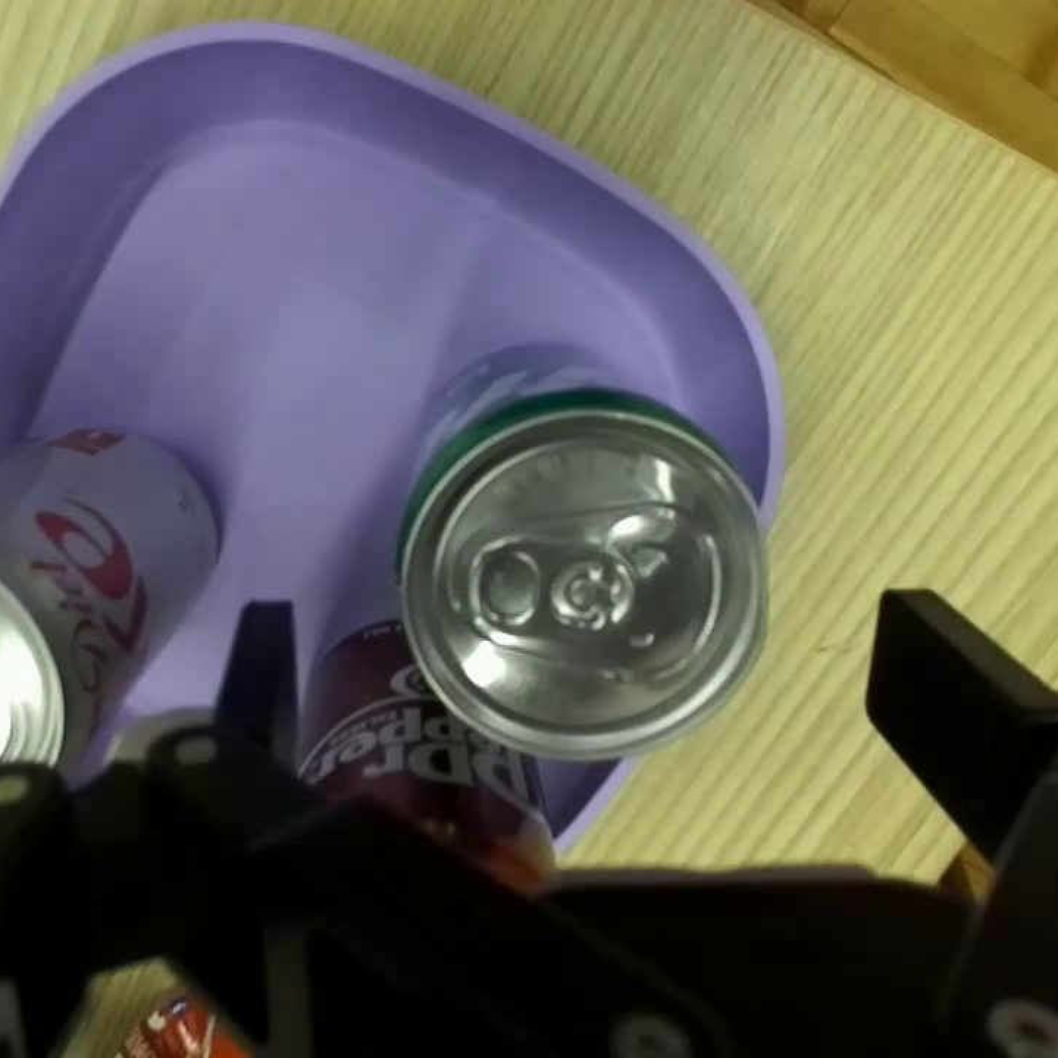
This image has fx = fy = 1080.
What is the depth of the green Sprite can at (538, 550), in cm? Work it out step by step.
Physical span ≈ 5.3 cm
Edges: (400, 546), (764, 558)
Span in the image = √((764 - 400)² + (558 - 546)²) = 364 px
Depth = focal length × physical span / span in the image = 1080 × 5.3 / 364 = 15.7 cm
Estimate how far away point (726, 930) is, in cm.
9.1
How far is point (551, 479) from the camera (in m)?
0.157
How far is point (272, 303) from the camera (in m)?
0.260
